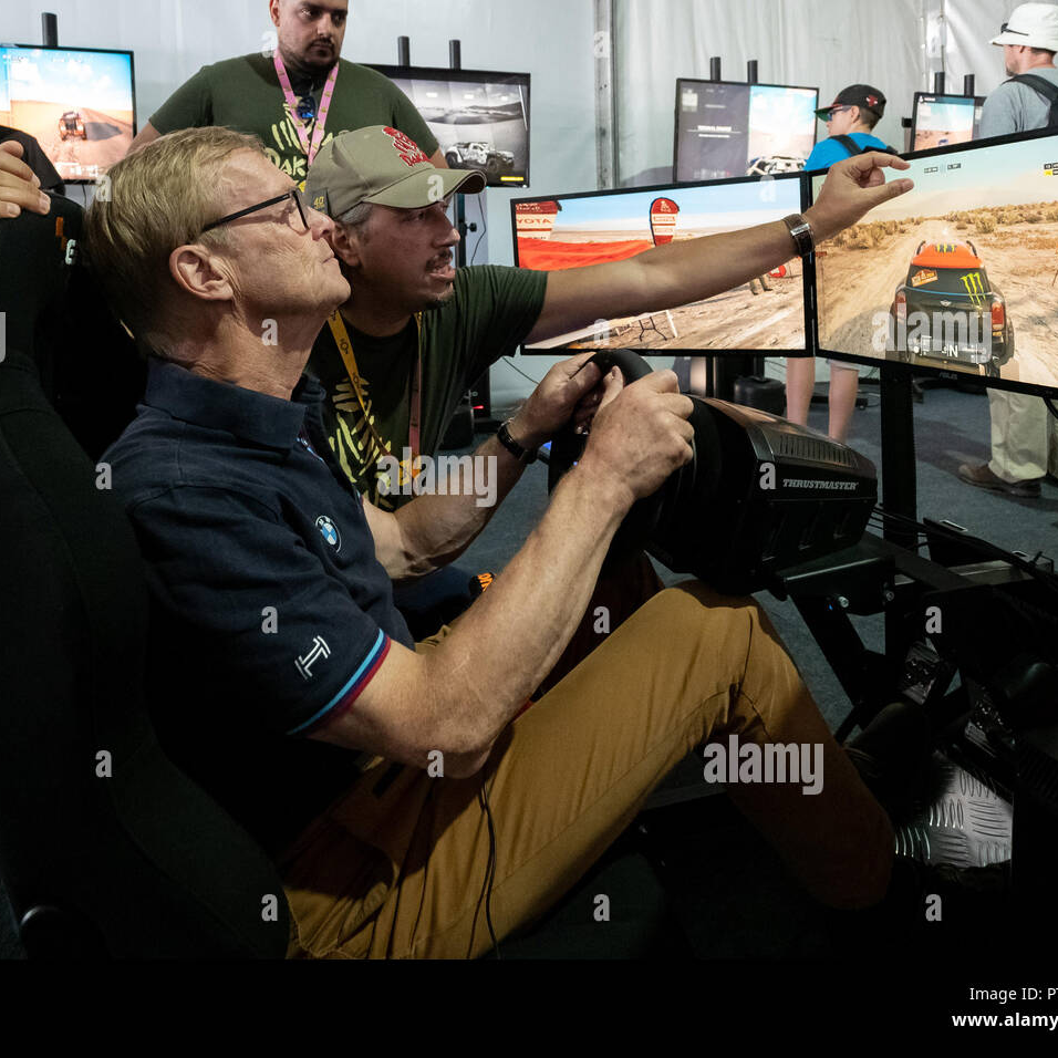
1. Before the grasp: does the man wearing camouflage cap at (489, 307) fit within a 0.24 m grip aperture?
no
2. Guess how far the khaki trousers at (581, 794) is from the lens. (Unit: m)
1.07 m
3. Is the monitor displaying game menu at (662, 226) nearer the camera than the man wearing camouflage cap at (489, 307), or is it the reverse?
the man wearing camouflage cap
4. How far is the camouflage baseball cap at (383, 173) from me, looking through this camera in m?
1.55 m
